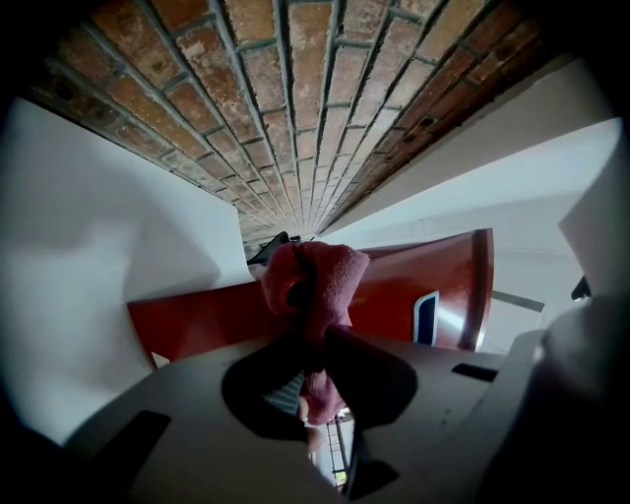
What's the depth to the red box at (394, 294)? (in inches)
Roughly 5.0 in.
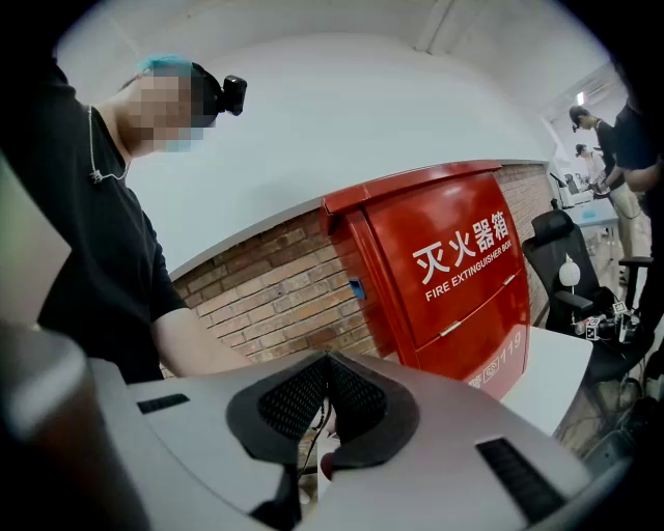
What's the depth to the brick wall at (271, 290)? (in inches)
Roughly 23.1 in.
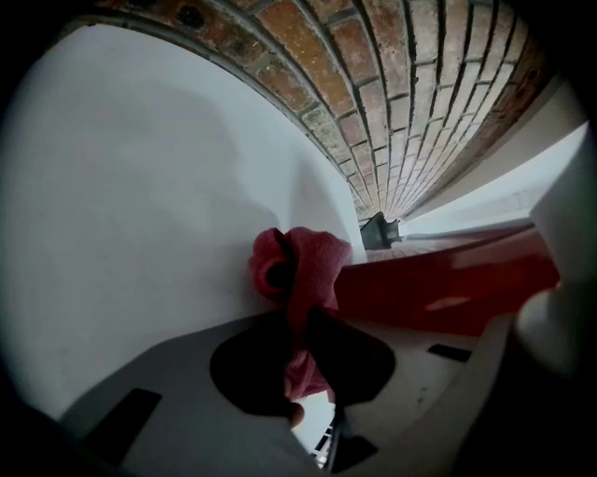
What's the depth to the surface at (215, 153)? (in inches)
Roughly 3.7 in.
